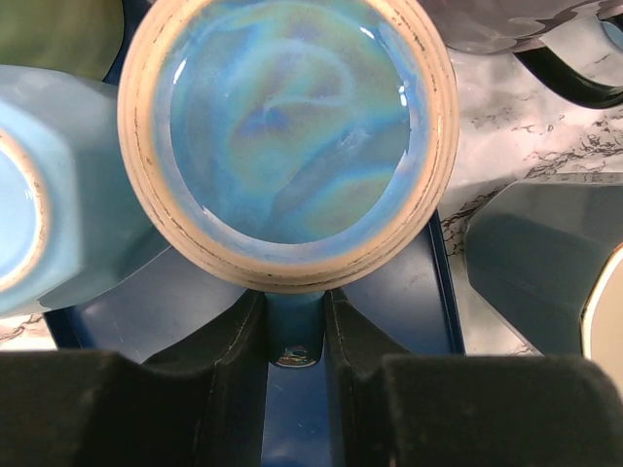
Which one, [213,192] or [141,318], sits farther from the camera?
[141,318]

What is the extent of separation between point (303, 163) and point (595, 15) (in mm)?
121

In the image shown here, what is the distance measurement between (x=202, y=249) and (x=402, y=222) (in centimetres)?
4.9

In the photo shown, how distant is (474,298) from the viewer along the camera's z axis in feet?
0.73

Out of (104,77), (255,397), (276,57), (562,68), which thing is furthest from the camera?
(104,77)

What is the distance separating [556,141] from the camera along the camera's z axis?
206 mm

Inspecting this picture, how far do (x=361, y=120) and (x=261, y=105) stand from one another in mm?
23

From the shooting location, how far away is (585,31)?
194mm

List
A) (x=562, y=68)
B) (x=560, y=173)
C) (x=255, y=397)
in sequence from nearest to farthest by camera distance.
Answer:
(x=255, y=397) → (x=562, y=68) → (x=560, y=173)

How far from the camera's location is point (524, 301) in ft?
0.45

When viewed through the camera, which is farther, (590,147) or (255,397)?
(590,147)

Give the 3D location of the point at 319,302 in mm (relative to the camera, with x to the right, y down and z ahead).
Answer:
(2, 19, 116)

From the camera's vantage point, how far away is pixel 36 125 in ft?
0.29

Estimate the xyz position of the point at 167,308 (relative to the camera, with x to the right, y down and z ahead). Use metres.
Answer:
(-0.083, 0.040, 0.216)

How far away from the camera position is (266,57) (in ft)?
0.27

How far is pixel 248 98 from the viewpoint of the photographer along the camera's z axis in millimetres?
85

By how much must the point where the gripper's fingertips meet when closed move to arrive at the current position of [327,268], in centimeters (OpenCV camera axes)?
(1.0, -1.1, -5.5)

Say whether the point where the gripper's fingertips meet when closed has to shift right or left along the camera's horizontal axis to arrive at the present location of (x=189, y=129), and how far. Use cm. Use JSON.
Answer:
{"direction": "left", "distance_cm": 2.2}

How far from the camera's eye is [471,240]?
0.19 metres

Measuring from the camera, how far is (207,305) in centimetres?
21.6

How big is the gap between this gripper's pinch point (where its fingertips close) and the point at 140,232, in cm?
6.1

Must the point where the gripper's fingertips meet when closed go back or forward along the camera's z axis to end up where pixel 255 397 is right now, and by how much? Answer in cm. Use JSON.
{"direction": "back", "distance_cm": 4.2}

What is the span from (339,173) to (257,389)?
2.57 inches

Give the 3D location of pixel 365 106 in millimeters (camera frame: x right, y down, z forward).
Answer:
(12, -30, 86)

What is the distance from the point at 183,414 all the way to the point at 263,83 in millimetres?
67
